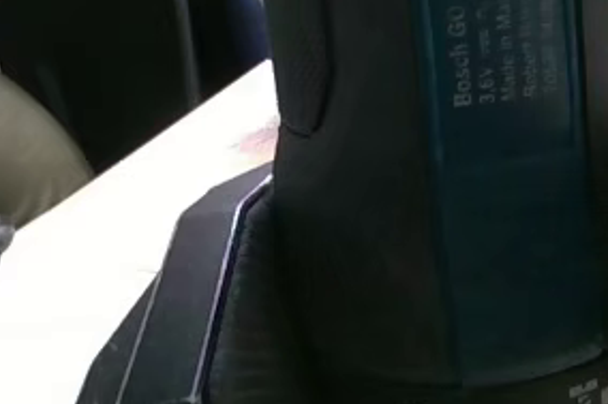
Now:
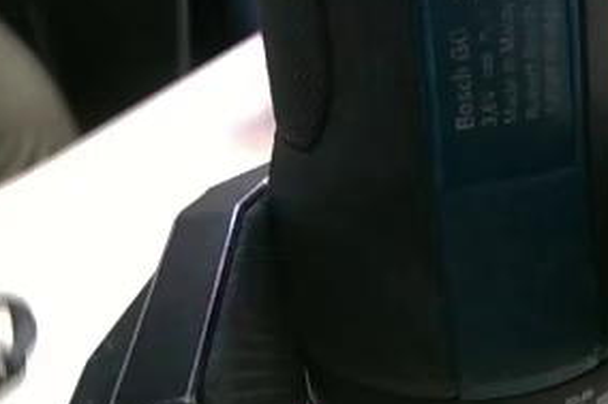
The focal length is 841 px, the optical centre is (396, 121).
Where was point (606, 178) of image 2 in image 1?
on the gripper
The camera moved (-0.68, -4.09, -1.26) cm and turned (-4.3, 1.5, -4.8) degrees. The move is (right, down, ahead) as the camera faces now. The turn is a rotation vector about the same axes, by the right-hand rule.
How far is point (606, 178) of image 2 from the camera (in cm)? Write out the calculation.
In image 1: it moves with the camera, so can't triangulate
Depth by eye ~ 7.5 cm
